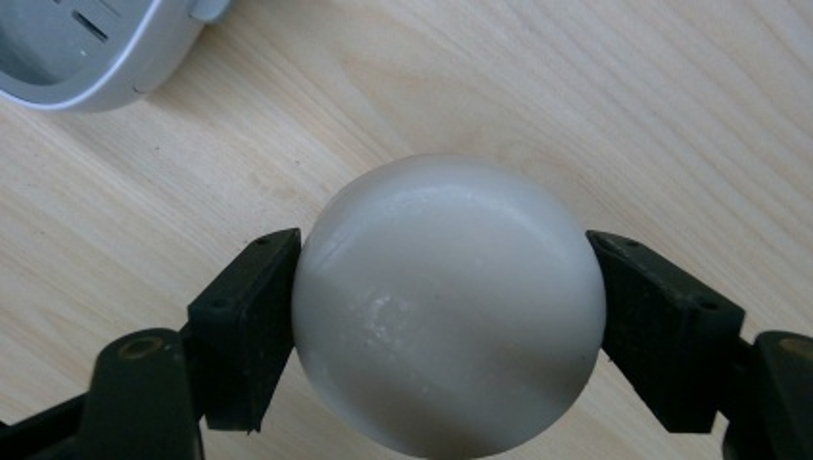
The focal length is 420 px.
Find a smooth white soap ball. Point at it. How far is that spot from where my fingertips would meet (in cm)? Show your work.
Where the fingertips would meet: at (438, 254), depth ~ 11.2 cm
Smooth white soap ball: at (449, 282), depth ~ 7.2 cm
Ahead = object depth - fingertip depth = 7.2 - 11.2 = -4.0 cm
Right of the fingertips ~ -0.1 cm
Down from the fingertips ~ 0.3 cm
Distance = sqrt(ahead**2 + right**2 + down**2) = sqrt((-4.0)**2 + (-0.1)**2 + 0.3**2) = 4.0 cm
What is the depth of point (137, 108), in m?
0.176
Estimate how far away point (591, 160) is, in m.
0.180
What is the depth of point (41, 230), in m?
0.187
